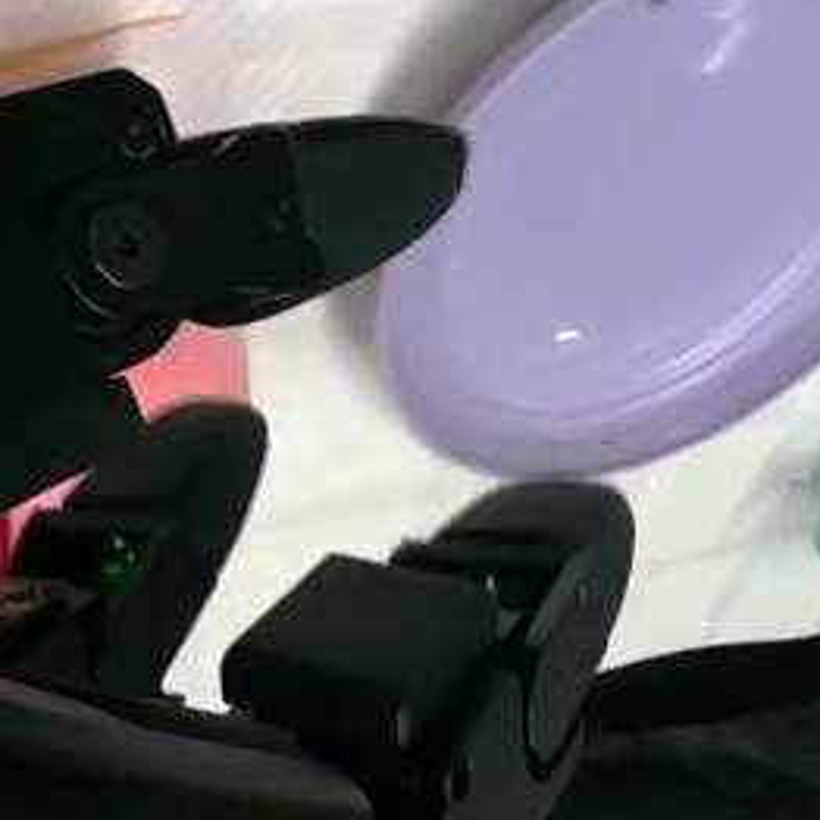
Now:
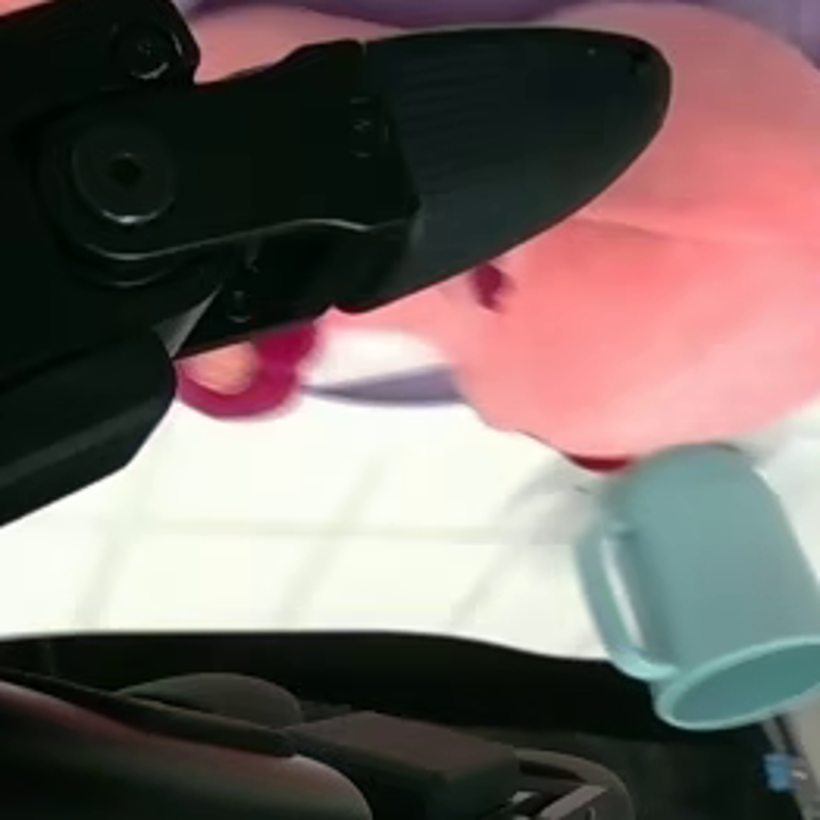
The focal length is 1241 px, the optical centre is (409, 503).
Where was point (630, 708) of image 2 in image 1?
out of view
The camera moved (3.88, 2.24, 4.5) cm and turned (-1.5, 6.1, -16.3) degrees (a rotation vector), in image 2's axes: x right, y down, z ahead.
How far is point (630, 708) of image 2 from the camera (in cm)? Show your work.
Same point in image 1: out of view, so can't triangulate
Estimated depth ≈ 105.3 cm
